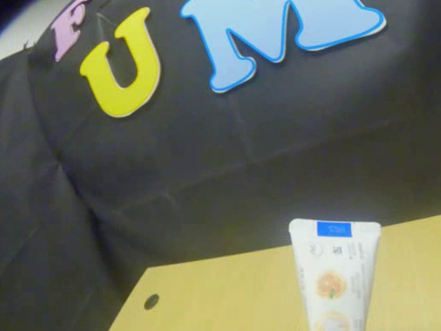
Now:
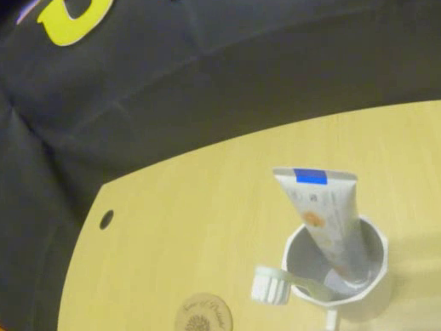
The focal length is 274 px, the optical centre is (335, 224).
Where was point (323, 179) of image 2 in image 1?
moved
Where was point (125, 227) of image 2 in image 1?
[170, 312]
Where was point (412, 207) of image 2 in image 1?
[440, 320]
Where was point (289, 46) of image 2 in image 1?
[328, 163]
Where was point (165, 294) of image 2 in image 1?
out of view
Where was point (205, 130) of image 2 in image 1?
[251, 234]
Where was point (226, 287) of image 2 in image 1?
out of view
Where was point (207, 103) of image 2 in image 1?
[254, 210]
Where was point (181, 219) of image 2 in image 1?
[227, 317]
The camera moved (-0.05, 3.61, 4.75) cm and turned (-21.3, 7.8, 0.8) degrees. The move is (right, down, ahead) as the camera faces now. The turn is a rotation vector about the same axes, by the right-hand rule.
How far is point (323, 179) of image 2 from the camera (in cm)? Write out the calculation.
In image 1: it moved, so can't triangulate
Depth ≈ 15.2 cm
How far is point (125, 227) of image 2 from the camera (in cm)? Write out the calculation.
In image 1: (170, 312)
Lens distortion: too large to triangulate
Depth ≈ 44.2 cm
